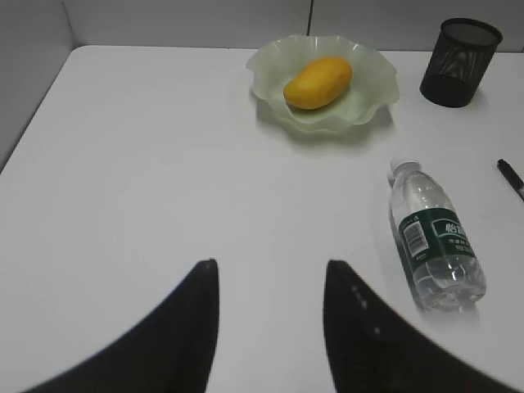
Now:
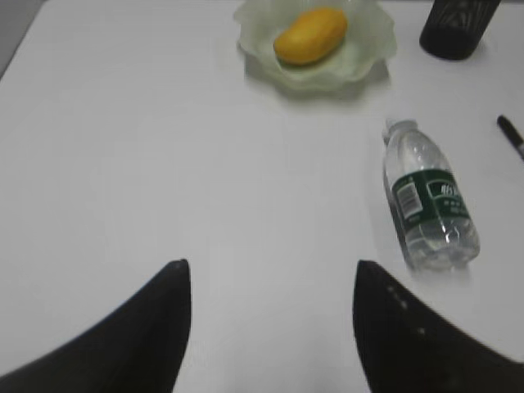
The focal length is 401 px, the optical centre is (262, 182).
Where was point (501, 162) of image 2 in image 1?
[503, 203]
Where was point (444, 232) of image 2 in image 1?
[451, 269]
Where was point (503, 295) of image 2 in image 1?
[511, 333]
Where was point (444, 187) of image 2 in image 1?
[448, 225]
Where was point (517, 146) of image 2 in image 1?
[517, 190]
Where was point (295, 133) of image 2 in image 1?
[304, 174]
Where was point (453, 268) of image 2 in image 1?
[461, 307]
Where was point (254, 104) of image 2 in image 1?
[264, 146]
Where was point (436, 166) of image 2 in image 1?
[440, 206]
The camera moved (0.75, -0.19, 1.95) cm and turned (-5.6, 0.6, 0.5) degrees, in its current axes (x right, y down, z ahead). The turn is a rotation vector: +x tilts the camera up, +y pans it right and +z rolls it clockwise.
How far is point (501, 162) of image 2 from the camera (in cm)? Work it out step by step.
In image 1: (503, 203)
Lens distortion: small
Corrected for the turn = (503, 203) rotated by (5.6, -0.6, -0.5) degrees = (497, 162)
Shift in x = 497 − 501 = -4 px, too small to triangulate
Estimated depth ≈ 45.8 cm
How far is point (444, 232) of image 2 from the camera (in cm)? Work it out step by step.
In image 1: (451, 269)
Lens distortion: small
Corrected for the turn = (451, 269) rotated by (5.6, -0.6, -0.5) degrees = (444, 227)
Shift in y = 227 − 232 = -5 px, too small to triangulate
Estimated depth ≈ 34.1 cm
